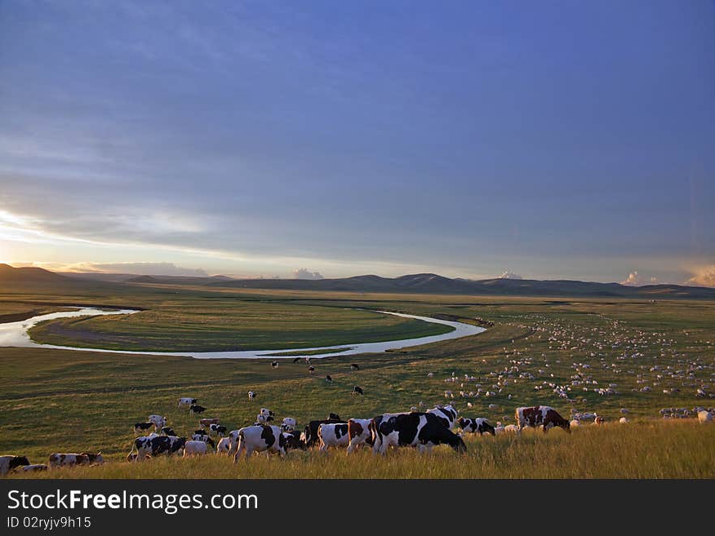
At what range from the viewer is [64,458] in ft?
48.3

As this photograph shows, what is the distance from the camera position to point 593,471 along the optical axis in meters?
6.92

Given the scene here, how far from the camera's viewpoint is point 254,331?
60.6 metres

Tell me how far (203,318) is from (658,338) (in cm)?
6836

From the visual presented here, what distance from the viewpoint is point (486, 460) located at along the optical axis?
26.5 ft

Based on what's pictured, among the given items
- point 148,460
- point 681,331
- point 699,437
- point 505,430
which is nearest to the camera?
point 699,437

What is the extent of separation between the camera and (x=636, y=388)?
1074 inches

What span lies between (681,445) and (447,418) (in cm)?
775

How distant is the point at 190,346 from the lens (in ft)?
161

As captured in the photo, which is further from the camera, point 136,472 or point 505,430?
point 505,430

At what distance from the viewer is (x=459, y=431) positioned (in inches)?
671

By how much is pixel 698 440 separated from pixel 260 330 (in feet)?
191

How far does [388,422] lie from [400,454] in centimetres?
122

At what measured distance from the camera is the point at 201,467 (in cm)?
856

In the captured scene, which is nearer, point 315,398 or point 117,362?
point 315,398

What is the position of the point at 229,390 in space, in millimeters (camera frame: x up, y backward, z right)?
(-8501, -28582, -8836)

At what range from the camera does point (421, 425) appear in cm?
1034

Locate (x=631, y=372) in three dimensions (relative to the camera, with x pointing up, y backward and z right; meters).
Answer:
(-8.22, -32.37, 21.43)

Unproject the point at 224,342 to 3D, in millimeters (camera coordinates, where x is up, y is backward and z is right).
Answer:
(-9416, -52048, -16705)

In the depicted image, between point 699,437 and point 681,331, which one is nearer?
point 699,437

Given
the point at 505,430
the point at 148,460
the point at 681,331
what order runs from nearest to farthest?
1. the point at 148,460
2. the point at 505,430
3. the point at 681,331

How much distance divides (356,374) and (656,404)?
20.3 metres
